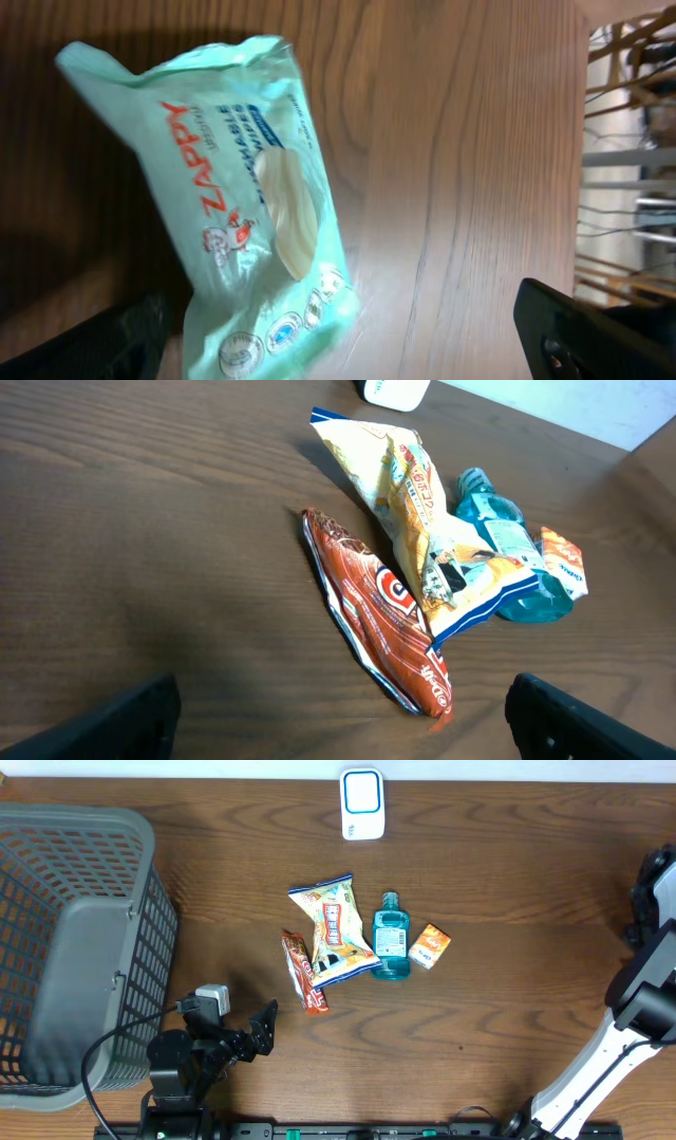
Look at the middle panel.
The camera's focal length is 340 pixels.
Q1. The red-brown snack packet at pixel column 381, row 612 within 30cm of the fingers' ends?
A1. Yes.

